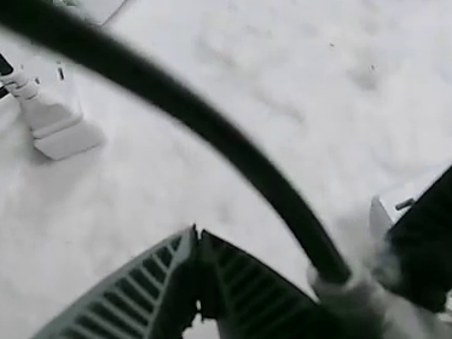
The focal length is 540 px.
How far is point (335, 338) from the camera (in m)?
0.093
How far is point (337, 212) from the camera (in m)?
0.211
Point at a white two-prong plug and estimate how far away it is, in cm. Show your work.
Pixel: (42, 87)
Endpoints: (26, 121), (77, 96)
Span in pixels = sqrt((77 - 26)^2 + (121 - 96)^2) = 57 px
Physical span ≈ 2.4 cm
Depth = focal length * physical span / span in pixels = 540 * 2.4 / 57 = 22.7 cm
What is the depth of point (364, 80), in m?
0.237
